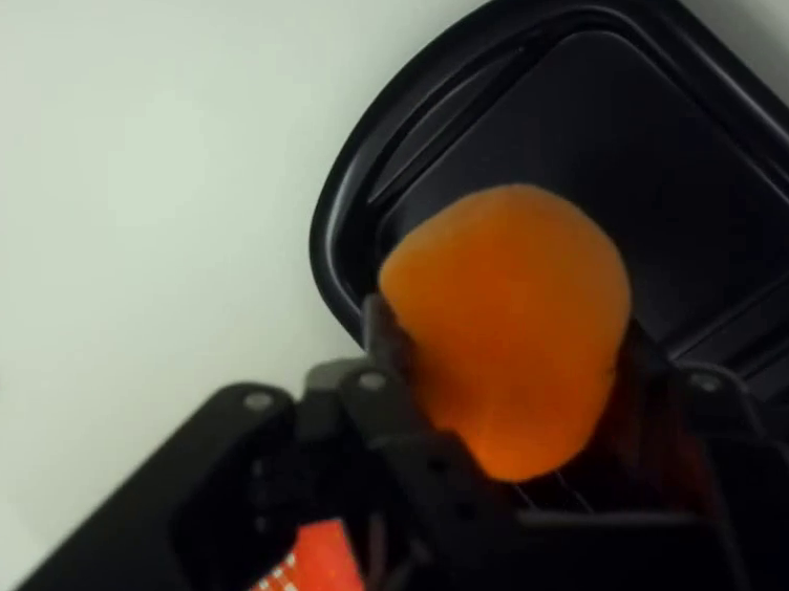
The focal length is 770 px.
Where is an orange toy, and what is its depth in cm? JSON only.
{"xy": [504, 278], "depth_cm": 15.6}
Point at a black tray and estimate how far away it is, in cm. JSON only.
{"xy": [578, 94], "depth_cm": 26.9}
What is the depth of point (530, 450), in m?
0.15
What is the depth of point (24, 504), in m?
0.41
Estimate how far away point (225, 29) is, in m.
0.33
